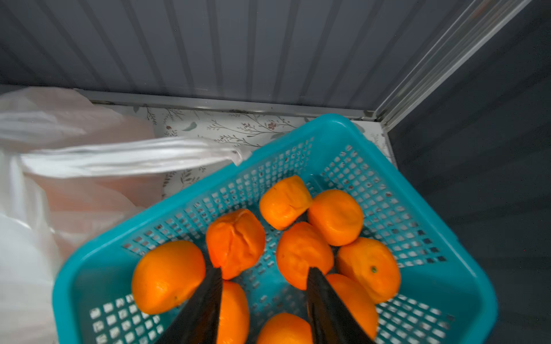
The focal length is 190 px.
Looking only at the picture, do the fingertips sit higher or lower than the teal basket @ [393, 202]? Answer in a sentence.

The fingertips are lower in the picture.

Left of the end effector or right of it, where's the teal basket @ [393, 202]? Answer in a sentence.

For the teal basket @ [393, 202], it's right.

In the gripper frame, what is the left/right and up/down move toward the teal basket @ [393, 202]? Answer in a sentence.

Go 158 millimeters to the right and 56 millimeters down.

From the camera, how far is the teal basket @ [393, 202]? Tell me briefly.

243 millimeters.

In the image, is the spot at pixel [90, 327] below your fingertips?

Yes.

